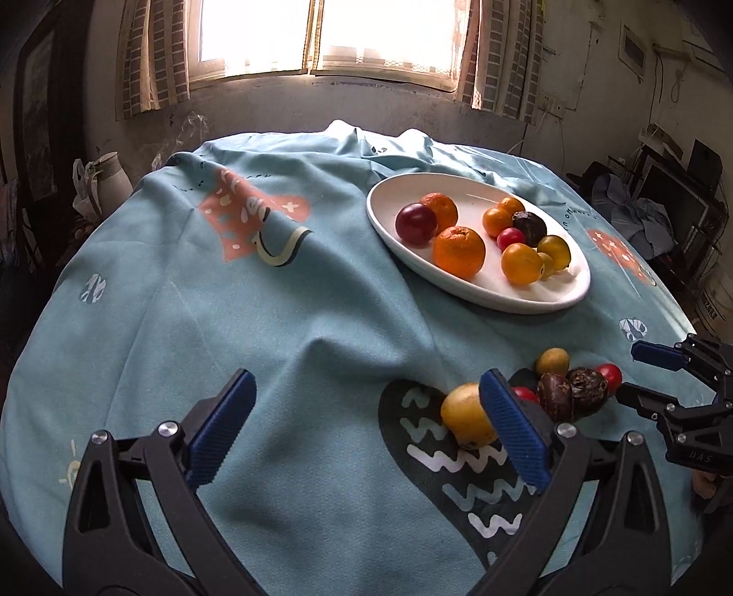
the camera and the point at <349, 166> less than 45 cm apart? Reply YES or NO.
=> YES
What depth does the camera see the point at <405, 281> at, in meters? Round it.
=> Looks like 0.21 m.
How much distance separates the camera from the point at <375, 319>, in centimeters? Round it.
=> Around 17 cm.
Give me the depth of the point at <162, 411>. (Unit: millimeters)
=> 124 mm or so.
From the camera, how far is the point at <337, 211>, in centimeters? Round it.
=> It's about 27 cm away.
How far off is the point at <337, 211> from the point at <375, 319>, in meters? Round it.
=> approx 0.14 m
